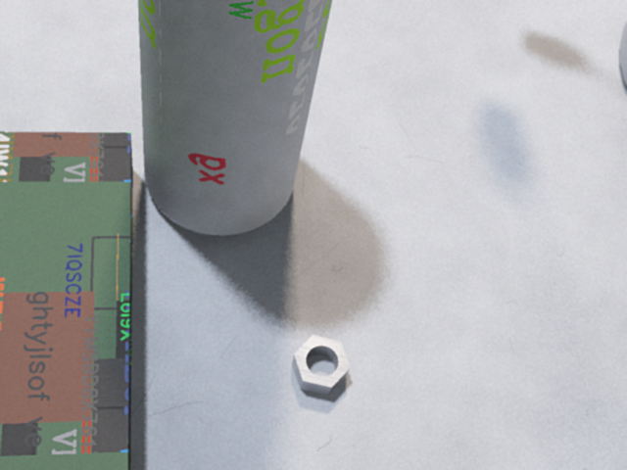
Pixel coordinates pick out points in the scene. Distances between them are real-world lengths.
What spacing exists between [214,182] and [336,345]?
66 mm

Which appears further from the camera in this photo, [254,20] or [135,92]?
[135,92]

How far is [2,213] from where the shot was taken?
330 mm

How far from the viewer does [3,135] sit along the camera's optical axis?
343mm

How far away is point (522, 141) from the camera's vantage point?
15.67 inches

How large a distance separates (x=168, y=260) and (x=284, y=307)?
42 mm

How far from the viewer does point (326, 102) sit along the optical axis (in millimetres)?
395

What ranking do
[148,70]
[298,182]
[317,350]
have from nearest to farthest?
1. [148,70]
2. [317,350]
3. [298,182]

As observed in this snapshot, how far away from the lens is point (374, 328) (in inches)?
13.96

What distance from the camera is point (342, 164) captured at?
0.383 m

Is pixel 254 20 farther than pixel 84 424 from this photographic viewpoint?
No

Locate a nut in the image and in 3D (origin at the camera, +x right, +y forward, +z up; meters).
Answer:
[324, 350], at (0.004, 0.343, -0.038)

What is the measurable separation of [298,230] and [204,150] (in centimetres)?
6.7

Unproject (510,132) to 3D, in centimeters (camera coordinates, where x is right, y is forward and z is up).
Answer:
(7.5, 39.9, 3.9)

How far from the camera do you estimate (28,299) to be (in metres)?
0.318

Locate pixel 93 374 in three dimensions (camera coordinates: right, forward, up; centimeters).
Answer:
(-6.5, 30.9, -4.1)

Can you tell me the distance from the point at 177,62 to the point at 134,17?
0.132 meters

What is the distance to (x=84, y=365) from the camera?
310 millimetres
